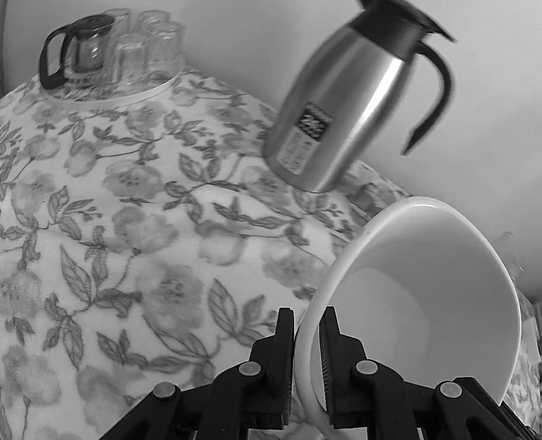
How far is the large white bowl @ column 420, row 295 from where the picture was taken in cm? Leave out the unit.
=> 13.9
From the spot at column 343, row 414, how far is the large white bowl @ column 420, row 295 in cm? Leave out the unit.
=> 10.6
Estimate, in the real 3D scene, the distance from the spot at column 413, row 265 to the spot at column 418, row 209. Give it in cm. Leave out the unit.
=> 4.6
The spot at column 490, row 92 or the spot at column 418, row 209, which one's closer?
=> spot at column 418, row 209
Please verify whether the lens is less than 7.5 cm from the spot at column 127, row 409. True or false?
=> False
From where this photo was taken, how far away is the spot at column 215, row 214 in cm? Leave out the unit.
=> 29.6
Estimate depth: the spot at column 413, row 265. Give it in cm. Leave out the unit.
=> 13.3
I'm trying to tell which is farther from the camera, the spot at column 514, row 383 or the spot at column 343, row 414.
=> spot at column 514, row 383
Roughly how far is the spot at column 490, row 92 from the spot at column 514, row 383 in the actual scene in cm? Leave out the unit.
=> 54.5
